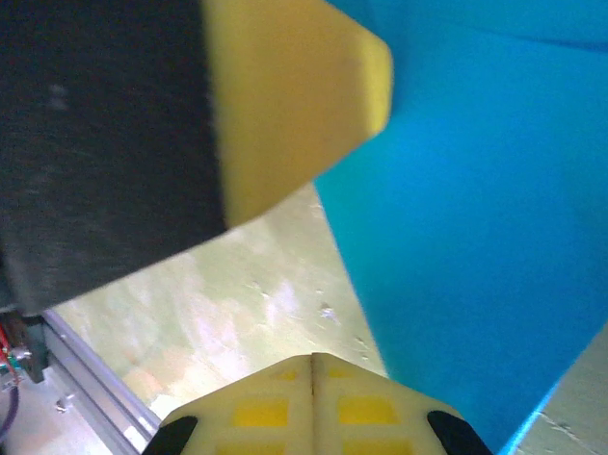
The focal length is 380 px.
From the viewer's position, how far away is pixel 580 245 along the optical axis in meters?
0.062

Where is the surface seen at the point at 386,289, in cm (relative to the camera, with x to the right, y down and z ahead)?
(1.9, 1.4, 8.8)

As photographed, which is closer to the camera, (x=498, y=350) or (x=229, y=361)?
(x=498, y=350)

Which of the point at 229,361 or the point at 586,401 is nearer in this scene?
the point at 586,401

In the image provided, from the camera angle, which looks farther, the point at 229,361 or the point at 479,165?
the point at 229,361

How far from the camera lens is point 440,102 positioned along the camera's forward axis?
69 mm

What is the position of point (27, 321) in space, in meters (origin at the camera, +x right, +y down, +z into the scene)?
(-0.200, 0.068, 0.270)

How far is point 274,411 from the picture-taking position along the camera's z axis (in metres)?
0.071

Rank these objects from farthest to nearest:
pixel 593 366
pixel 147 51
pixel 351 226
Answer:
pixel 351 226, pixel 593 366, pixel 147 51

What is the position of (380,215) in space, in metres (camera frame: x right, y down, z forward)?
(0.017, -0.003, 0.084)

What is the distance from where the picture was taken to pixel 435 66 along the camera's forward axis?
0.224ft

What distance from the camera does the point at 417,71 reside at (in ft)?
0.230

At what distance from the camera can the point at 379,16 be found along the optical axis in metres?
0.071

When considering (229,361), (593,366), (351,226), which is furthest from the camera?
(229,361)

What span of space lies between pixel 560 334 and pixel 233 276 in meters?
0.088

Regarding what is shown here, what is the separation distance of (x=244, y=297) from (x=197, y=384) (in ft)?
0.199

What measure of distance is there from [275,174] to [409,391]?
0.161 ft

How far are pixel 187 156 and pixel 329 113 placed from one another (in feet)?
0.075

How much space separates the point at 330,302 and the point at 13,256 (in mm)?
70

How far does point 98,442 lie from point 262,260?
0.251m

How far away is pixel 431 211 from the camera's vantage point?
0.251 feet

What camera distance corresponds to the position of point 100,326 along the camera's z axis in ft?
0.664

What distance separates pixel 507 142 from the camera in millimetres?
65
